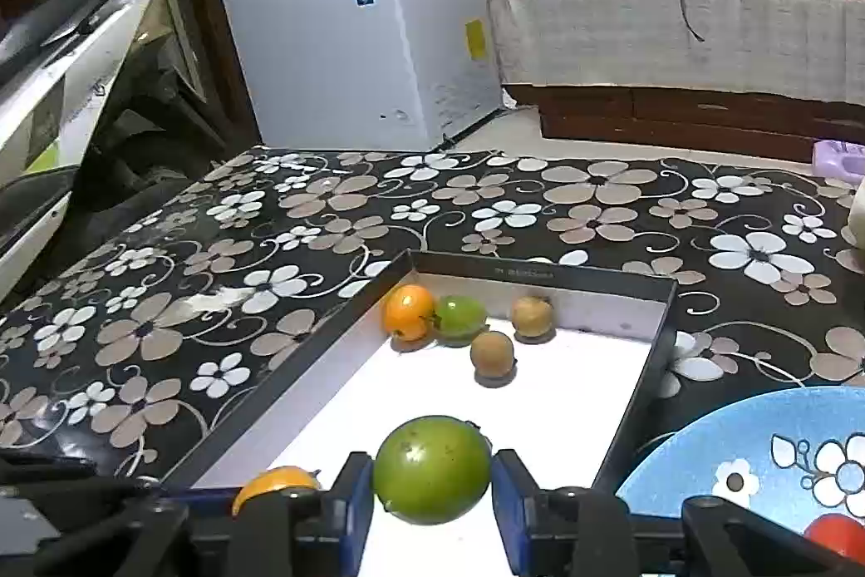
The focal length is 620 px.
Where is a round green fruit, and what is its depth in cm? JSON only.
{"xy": [433, 469], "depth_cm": 13.9}
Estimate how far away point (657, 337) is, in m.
0.273
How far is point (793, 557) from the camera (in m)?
0.067
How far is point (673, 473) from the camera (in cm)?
22.8
